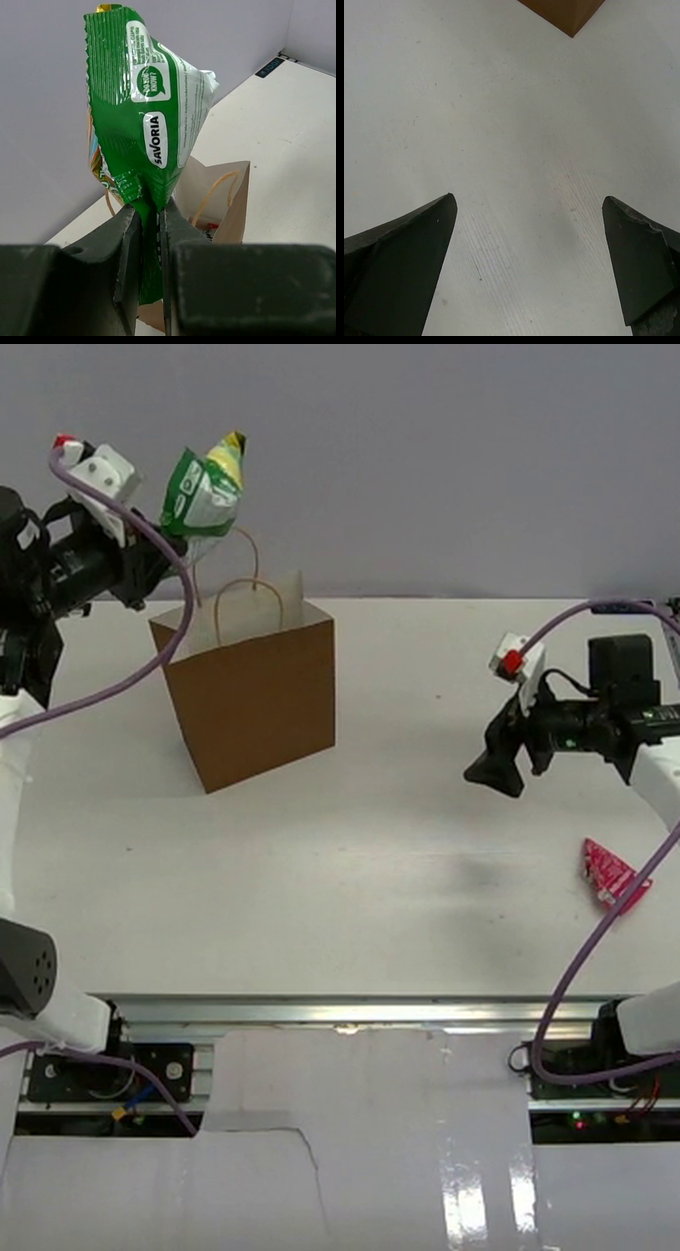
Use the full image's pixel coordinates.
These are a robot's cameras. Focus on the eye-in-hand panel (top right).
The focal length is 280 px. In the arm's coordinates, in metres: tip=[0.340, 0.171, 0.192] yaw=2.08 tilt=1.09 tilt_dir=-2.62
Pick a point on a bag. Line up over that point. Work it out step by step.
Bag: at (564, 14)
Where the gripper would land: (537, 216)
Offset right in the picture: about 0.031 m
Offset up in the picture: about 0.237 m
Picture right, in the arm's axes = (cos(yaw), sin(yaw)) = (cos(2.08), sin(2.08)) = (-0.487, 0.873)
Picture up, in the arm's axes = (-sin(yaw), cos(yaw)) = (-0.873, -0.487)
Move = offset right * picture right + offset up * picture up = 0.031 * (-0.487, 0.873) + 0.237 * (-0.873, -0.487) = (-0.222, -0.088) m
New position = tip + move = (0.340, 0.171) + (-0.222, -0.088) = (0.118, 0.083) m
Length of the move = sqrt((-0.222)^2 + (-0.088)^2) = 0.239 m
Lined up before moving (within 0.02 m)? 0.239 >= 0.02, so no
